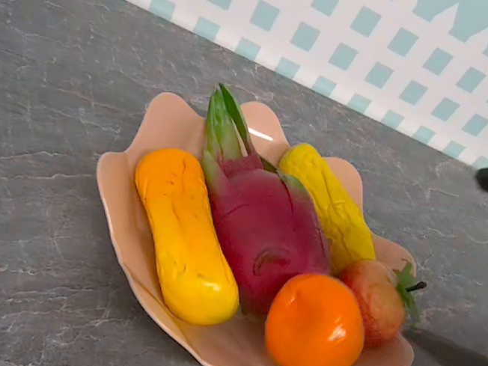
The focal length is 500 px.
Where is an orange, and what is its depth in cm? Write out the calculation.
Location: (312, 322)
Edge pixels: (265, 328), (363, 328)
Apparent size = 363 - 265 = 98 px
Real size ≈ 5.7 cm
Depth = focal length × real size / apparent size = 500 × 5.7 / 98 = 29.1 cm
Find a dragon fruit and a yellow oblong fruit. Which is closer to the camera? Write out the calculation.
Dragon fruit: at (262, 209), depth ≈ 34.0 cm
Yellow oblong fruit: at (192, 272), depth ≈ 30.8 cm
Comparison: 30.8 < 34.0
Closer to the camera: yellow oblong fruit
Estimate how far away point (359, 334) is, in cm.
29.3
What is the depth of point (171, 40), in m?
0.57
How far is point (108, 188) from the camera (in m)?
0.31
